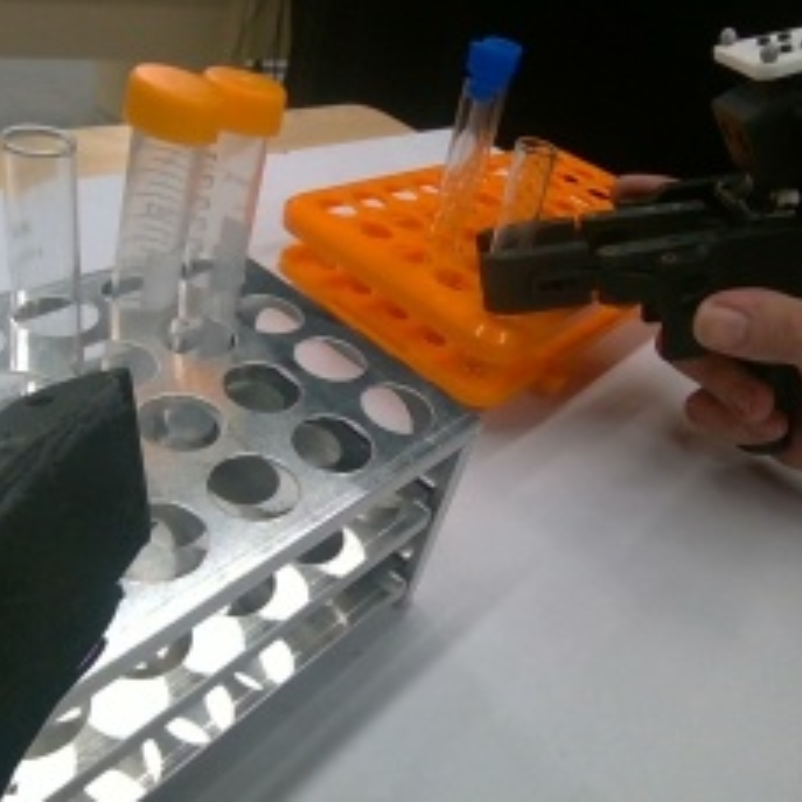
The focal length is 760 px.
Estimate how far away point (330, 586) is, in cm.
18.1
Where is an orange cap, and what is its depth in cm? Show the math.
Pixel: (173, 99)
Edge pixels: (126, 89), (219, 120)
Size in the image = √((219 - 126)² + (120 - 89)²) = 98 px
Real size ≈ 2.1 cm
Distance = focal length · real size / size in the image = 760 · 2.1 / 98 = 16.3 cm
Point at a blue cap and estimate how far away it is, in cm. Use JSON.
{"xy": [492, 54], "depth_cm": 29.8}
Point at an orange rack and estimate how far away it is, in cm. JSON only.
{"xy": [358, 260], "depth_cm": 31.2}
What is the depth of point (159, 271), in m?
0.190
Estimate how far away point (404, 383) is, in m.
0.199
